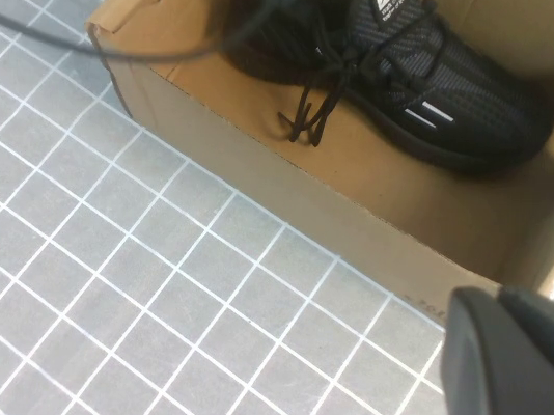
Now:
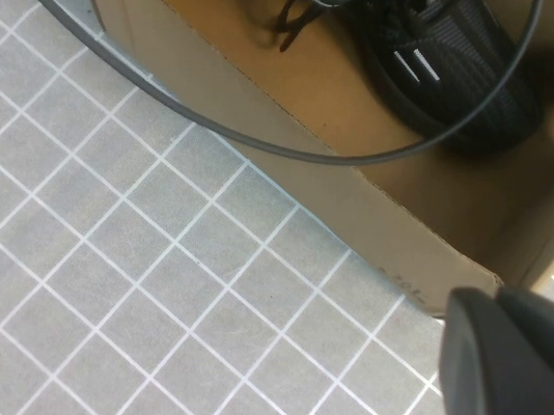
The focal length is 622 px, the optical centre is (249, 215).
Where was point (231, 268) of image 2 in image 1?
[280, 323]
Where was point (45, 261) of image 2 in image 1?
[112, 333]
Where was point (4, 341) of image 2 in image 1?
[82, 410]
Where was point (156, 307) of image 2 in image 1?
[215, 367]
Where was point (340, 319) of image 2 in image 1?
[388, 363]
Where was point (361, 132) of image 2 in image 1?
[387, 186]
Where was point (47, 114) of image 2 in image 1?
[104, 201]
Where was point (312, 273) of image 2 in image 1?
[356, 322]
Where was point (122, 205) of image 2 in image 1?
[176, 275]
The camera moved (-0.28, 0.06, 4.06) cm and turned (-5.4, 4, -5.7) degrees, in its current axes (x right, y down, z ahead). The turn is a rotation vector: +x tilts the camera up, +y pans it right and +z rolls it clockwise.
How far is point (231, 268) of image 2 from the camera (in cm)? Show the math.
Match in image 1: (280, 323)
Lens distortion: small
Corrected for the turn = (280, 323) rotated by (5.4, -4, 5.7) degrees = (229, 264)
Disparity in y = 264 - 268 = -4 px, too small to triangulate
Depth by eye ≈ 43.0 cm
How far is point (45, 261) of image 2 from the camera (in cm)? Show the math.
Match in image 1: (112, 333)
Lens distortion: small
Corrected for the turn = (112, 333) rotated by (5.4, -4, 5.7) degrees = (59, 258)
Disparity in x = 59 - 45 = 14 px
Pixels from centre = 59 - 249 = -190 px
Depth = (focal length * move right - pixels from centre * move ahead) / disparity = (622 * (-0.28) - (-190) * 4.06) / 14 = (-174.16 - (-771.4)) / 14 = 597.24 / 14 = 42.7 cm
